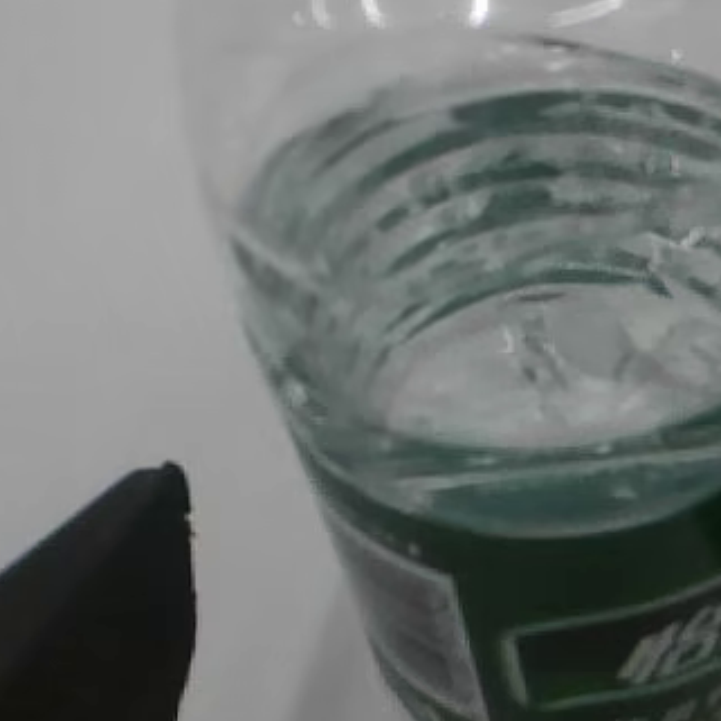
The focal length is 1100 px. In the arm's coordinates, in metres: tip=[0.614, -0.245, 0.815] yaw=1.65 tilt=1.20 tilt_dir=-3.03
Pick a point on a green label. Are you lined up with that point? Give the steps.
Green label: pixel (585, 659)
Spot straight below the gripper: (524, 702)
Error right in the image: about 0.007 m
Error up in the image: about -0.020 m (measured parallel to the ground, though from here the point appears above the landing spot)
Image right, in the arm's axes = (cos(yaw), sin(yaw)) = (cos(1.65), sin(1.65)) = (-0.079, 0.997)
Image up, in the arm's axes = (-sin(yaw), cos(yaw)) = (-0.997, -0.079)
Move = error right * image right + error up * image up = 0.007 * (-0.079, 0.997) + (-0.020) * (-0.997, -0.079) = (0.019, 0.009) m
Goal = tip + move = (0.614, -0.245) + (0.019, 0.009) = (0.633, -0.236) m
Length of the move = sqrt(0.019^2 + 0.009^2) = 0.021 m
Lined up (within 0.02 m)? 0.021 >= 0.02, so no
